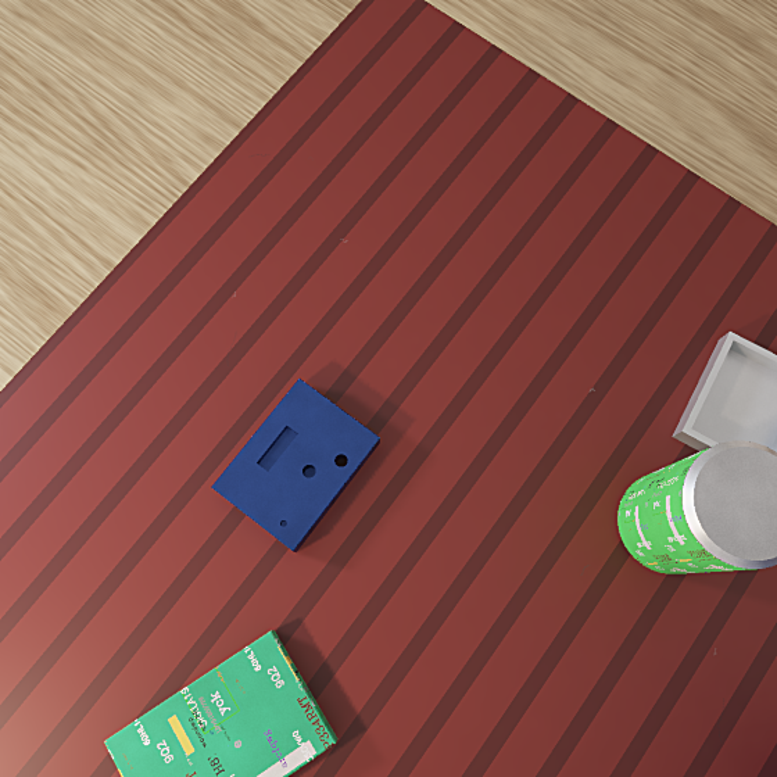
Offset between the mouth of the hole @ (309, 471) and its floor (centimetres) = 1.3
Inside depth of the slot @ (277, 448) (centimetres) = 0.7
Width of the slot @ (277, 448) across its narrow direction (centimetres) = 1.0
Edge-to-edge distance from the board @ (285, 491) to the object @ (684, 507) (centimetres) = 16.4
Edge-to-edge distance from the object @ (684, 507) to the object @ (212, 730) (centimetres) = 21.9
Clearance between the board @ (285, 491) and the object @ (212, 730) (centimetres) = 5.0
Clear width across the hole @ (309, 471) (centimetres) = 0.9
